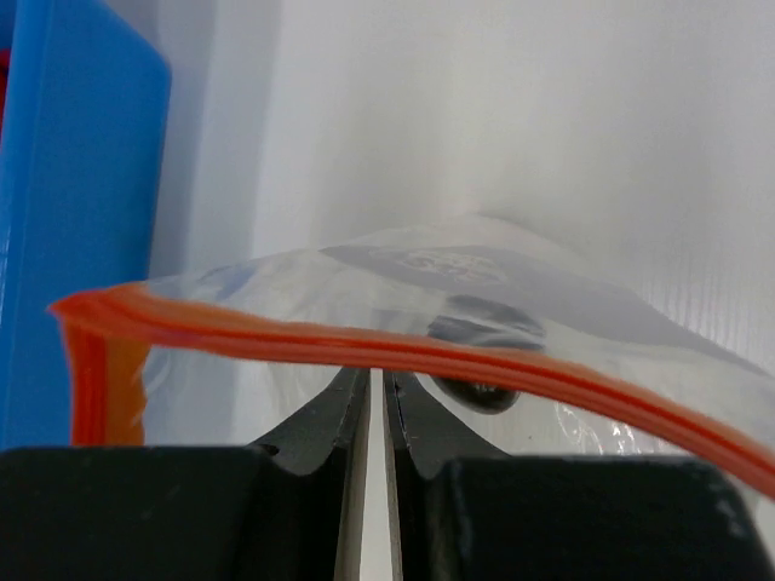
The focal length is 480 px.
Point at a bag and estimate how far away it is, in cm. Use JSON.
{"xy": [472, 303], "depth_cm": 29.1}
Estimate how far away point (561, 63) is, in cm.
28.0
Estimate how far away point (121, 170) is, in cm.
32.5
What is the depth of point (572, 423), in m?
0.276
